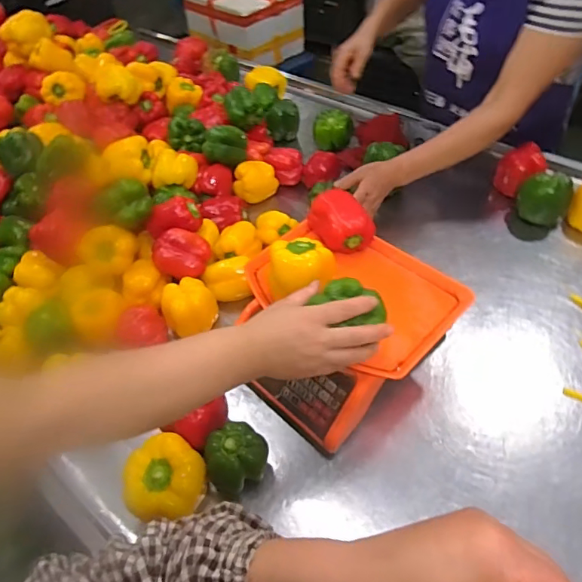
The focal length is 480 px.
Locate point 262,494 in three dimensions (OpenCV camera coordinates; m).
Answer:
(-0.037, 0.268, 0.629)

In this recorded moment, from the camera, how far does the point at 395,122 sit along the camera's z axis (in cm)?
106.7

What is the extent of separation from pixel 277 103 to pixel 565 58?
1.957ft

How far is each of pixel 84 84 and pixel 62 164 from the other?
351 mm

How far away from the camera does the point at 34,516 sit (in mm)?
701

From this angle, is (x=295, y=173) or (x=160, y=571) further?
(x=295, y=173)

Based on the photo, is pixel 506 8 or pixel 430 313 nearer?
pixel 430 313

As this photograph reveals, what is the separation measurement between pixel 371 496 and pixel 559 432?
0.906 ft

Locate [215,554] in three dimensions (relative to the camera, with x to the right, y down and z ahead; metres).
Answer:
(-0.047, 0.162, 0.294)

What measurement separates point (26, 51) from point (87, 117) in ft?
1.08

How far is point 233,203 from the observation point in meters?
0.94

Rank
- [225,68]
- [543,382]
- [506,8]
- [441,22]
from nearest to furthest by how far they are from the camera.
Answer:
[543,382], [506,8], [441,22], [225,68]

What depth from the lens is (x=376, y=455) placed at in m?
0.65

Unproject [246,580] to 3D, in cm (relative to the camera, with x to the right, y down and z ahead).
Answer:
(-2.5, 16.7, 27.5)

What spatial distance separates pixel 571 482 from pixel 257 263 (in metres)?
0.51

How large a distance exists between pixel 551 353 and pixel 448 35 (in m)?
0.67

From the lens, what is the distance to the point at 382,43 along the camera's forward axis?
211.8cm

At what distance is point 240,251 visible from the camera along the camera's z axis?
86.5 centimetres

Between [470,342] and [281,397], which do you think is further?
[470,342]

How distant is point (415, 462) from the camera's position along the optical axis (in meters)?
0.64

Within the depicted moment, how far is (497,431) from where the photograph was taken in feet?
2.21

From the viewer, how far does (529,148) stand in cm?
92.4

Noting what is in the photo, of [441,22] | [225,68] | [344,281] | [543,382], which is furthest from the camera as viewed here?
[225,68]
